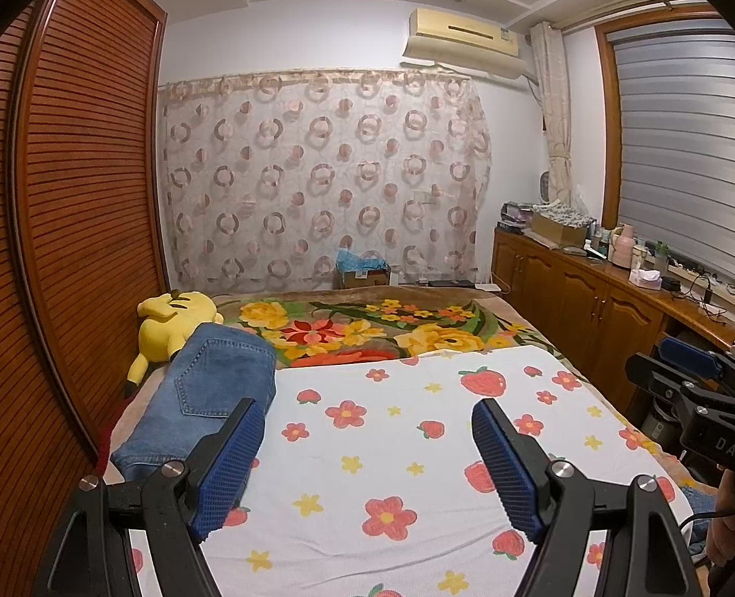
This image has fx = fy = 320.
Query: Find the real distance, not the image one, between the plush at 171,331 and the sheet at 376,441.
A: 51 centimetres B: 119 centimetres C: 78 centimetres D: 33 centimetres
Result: C
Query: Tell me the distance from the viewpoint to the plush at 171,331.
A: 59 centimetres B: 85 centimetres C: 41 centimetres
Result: B
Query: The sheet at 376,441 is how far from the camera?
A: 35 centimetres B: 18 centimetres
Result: A
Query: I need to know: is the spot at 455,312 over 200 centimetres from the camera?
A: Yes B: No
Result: B
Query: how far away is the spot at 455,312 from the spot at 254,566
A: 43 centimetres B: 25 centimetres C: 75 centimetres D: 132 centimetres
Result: D
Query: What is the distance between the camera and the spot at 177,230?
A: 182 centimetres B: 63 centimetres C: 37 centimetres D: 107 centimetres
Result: A
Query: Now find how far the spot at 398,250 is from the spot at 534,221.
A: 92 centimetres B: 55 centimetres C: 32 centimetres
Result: A
